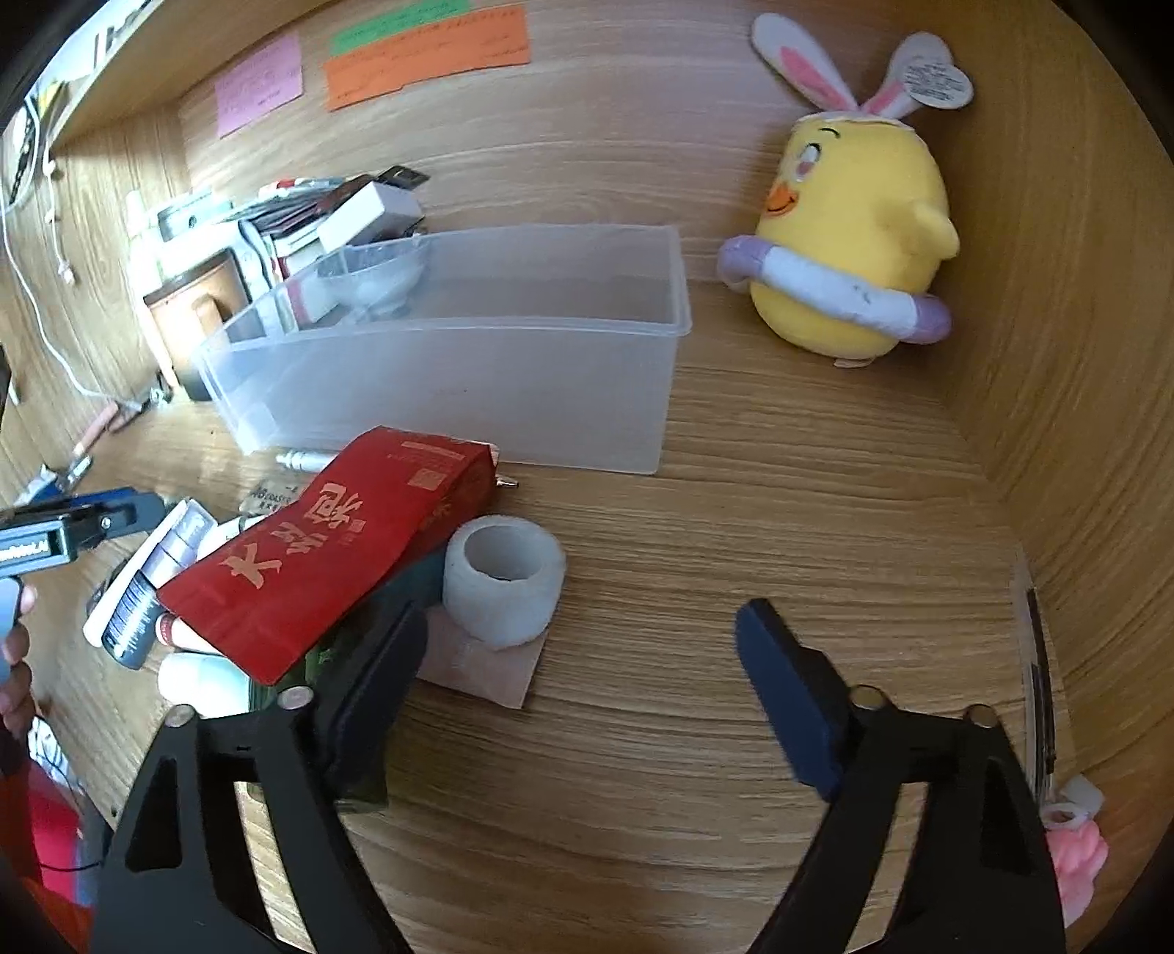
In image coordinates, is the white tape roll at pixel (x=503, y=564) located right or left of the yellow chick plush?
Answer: left
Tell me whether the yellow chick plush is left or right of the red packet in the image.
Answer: right
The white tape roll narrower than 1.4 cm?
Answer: no
